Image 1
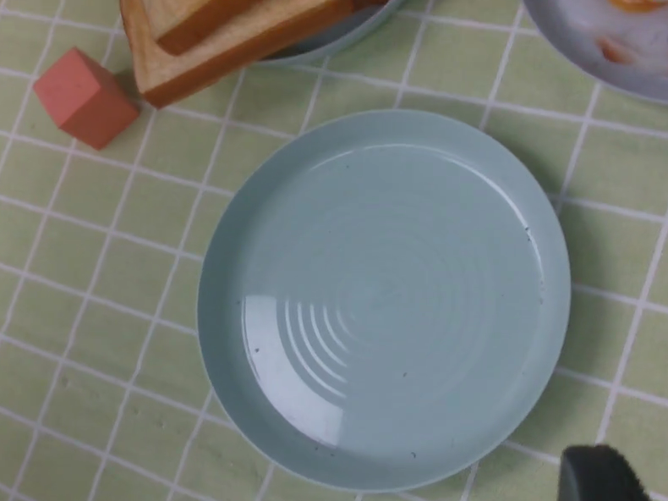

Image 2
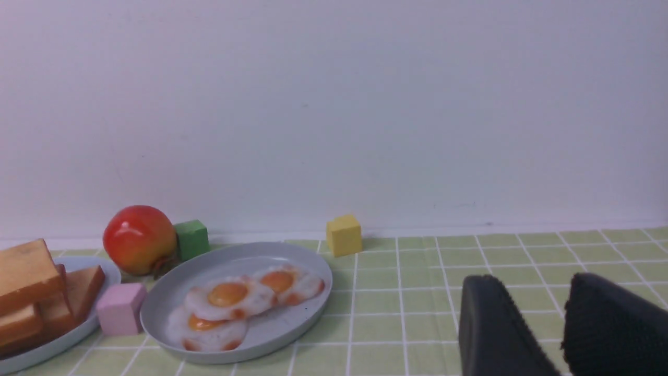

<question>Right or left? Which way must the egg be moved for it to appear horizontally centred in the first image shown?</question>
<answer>left</answer>
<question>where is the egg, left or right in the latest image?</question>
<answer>left</answer>
